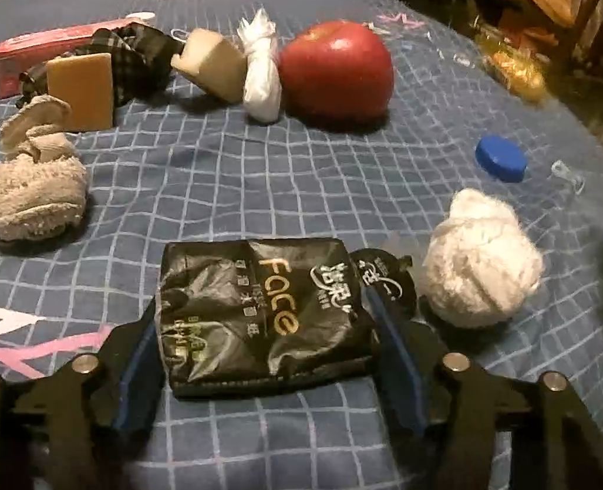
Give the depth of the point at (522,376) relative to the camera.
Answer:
Looks like 10.9 centimetres.
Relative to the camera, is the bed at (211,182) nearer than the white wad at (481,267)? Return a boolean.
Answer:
False
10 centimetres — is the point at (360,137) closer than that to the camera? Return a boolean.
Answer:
False
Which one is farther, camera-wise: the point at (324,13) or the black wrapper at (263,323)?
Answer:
The point at (324,13), I'd say.
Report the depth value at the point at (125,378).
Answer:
Maybe 7.0 centimetres.
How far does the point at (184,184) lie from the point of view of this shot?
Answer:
About 15.7 centimetres.
